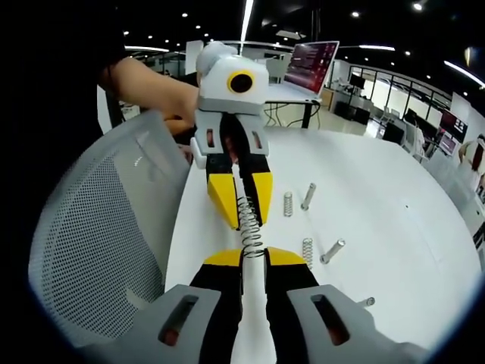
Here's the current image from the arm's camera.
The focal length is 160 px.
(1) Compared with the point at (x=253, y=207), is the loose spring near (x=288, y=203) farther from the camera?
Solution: yes
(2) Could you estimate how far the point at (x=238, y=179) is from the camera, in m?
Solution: Its depth is about 0.356 m.
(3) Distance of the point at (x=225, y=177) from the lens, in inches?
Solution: It's 5.5 in away.
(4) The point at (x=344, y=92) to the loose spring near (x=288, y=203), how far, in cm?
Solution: Straight line: 514.9 cm.
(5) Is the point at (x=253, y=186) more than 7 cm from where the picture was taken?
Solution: yes
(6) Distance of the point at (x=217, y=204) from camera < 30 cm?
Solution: yes
